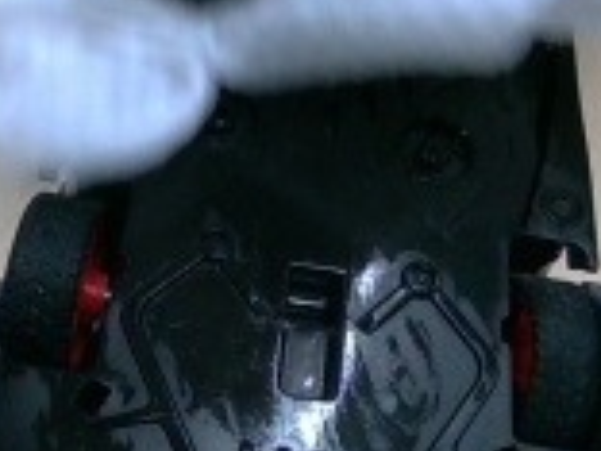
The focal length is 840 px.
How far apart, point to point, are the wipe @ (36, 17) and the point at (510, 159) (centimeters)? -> Estimated: 5 centimeters.
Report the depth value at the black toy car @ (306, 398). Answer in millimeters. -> 79 millimeters, roughly.
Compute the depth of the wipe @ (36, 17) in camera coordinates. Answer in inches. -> The wipe @ (36, 17) sits about 3 inches away.
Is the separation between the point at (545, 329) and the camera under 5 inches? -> yes
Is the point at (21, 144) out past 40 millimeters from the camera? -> yes
